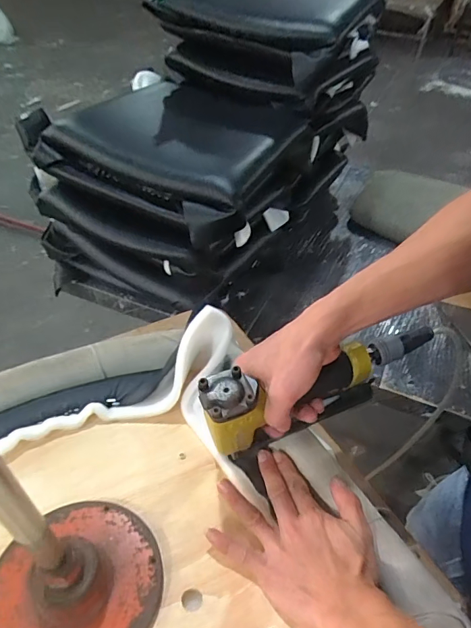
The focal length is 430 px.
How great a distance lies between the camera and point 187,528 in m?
0.411

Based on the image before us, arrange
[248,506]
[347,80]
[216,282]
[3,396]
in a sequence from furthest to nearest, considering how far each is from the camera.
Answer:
[347,80]
[216,282]
[3,396]
[248,506]

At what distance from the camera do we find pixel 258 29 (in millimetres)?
1220

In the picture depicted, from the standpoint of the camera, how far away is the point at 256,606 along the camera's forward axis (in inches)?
14.31

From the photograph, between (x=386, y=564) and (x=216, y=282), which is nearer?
(x=386, y=564)

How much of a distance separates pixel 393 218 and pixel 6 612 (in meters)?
1.490

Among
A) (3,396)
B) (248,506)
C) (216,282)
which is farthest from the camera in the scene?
(216,282)

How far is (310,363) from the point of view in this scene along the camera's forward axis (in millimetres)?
375

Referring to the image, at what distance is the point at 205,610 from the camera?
361 mm

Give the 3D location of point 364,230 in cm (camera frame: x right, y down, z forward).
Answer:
(43.7, -28.0, 147.2)

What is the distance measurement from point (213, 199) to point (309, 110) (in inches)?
16.88

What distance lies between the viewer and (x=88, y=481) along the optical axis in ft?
1.450

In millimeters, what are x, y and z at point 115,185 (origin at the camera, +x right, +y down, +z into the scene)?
(-248, -263, 934)

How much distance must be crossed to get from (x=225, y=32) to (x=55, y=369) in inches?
43.77

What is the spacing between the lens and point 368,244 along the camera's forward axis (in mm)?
1385

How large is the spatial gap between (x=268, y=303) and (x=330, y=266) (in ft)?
0.869

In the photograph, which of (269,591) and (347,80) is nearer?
(269,591)

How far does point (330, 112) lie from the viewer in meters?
1.123

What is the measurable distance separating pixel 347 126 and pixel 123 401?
1134mm

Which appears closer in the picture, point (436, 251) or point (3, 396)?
point (436, 251)

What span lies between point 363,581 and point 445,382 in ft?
2.483

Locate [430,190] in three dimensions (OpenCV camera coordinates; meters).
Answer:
(0.697, -0.436, 1.548)

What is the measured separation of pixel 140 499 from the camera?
17.13 inches
